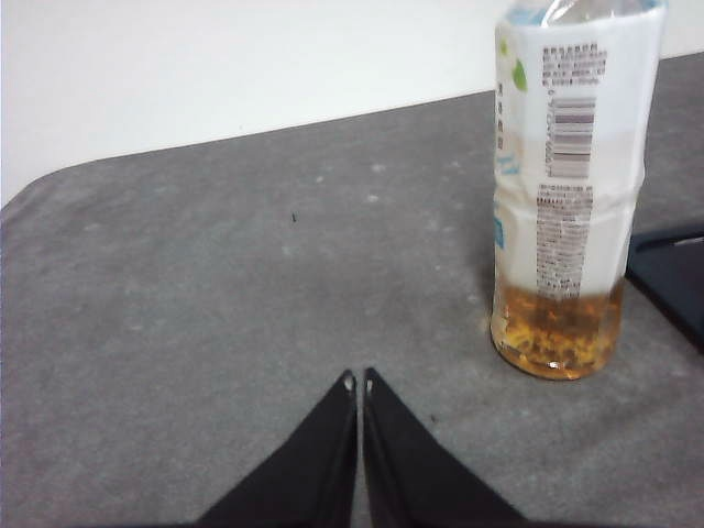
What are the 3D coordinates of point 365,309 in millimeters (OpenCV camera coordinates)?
(4, 30, 333)

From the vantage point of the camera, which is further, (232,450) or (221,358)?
(221,358)

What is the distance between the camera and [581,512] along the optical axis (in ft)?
0.67

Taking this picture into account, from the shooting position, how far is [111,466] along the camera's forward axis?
0.836ft

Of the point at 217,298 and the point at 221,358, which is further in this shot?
the point at 217,298

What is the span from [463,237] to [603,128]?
207 millimetres

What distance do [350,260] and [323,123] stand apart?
351 mm

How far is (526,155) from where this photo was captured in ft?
0.68

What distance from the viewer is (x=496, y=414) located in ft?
0.82

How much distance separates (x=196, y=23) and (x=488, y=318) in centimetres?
51.4

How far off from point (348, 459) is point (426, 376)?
0.18 m

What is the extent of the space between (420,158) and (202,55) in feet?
1.02

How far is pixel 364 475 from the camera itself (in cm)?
23.3

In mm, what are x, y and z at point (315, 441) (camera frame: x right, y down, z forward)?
(-8, 31, 87)

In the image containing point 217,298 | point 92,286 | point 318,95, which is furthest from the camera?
point 318,95

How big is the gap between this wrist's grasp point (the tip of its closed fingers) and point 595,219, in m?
0.14

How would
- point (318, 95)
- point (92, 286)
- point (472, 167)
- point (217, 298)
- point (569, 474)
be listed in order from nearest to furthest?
1. point (569, 474)
2. point (217, 298)
3. point (92, 286)
4. point (472, 167)
5. point (318, 95)

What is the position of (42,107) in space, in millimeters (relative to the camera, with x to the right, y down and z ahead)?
(-399, -198, 629)

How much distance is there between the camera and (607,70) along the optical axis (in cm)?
17.6

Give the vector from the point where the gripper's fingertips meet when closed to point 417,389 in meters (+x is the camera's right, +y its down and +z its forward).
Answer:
(0.030, 0.038, 0.147)

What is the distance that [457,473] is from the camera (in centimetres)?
7.7

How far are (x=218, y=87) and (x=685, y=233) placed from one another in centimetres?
54.3

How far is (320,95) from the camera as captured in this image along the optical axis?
2.176 feet

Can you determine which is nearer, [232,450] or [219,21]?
[232,450]

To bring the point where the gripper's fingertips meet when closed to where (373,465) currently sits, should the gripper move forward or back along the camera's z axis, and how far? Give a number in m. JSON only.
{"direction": "back", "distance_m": 0.022}

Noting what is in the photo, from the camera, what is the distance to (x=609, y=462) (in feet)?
0.73

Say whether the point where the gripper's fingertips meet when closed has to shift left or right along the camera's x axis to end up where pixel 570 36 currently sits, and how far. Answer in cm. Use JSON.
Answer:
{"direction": "right", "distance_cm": 7.2}
